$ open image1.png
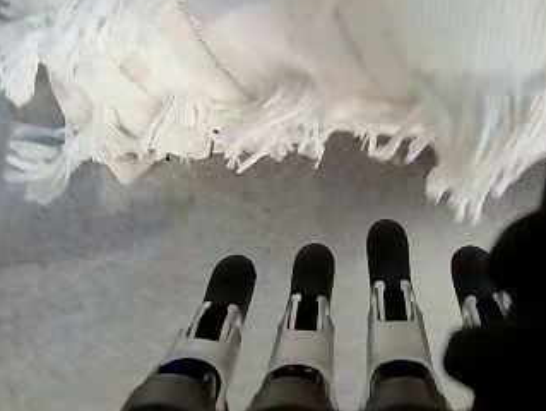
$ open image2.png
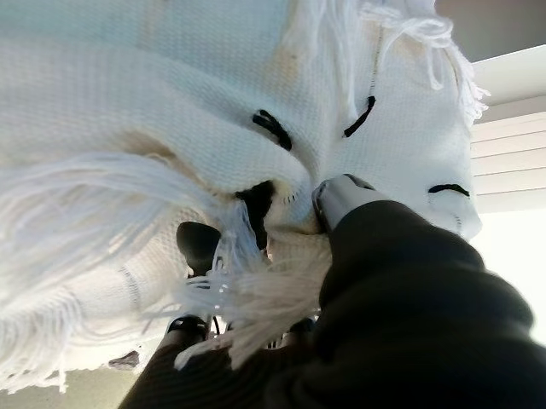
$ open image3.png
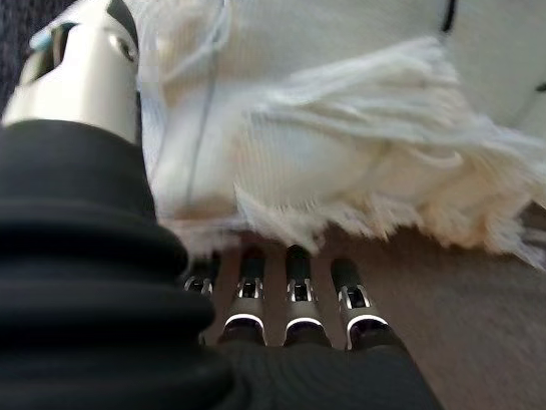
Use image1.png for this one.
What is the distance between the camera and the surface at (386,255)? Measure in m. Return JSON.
{"estimate_m": 0.145}

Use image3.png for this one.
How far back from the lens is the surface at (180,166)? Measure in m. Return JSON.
{"estimate_m": 0.111}

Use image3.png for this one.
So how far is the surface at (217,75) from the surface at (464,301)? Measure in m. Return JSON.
{"estimate_m": 0.331}

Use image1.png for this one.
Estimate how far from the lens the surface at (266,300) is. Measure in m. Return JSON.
{"estimate_m": 0.354}

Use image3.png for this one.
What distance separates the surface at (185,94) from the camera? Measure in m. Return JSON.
{"estimate_m": 0.105}

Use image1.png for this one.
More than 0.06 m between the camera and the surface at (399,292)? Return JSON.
{"estimate": true}

